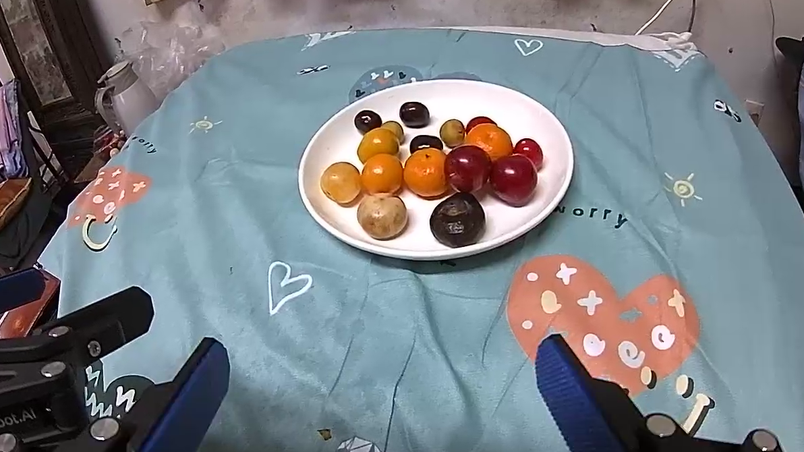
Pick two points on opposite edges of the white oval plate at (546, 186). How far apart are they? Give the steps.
Real size: about 25.1 cm
Edges: (298, 175), (573, 164)
Size in pixels = sqrt((573 - 298)^2 + (175 - 164)^2) = 275 px
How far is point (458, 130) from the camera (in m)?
0.397
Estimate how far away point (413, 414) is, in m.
0.247
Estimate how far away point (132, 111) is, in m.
0.937
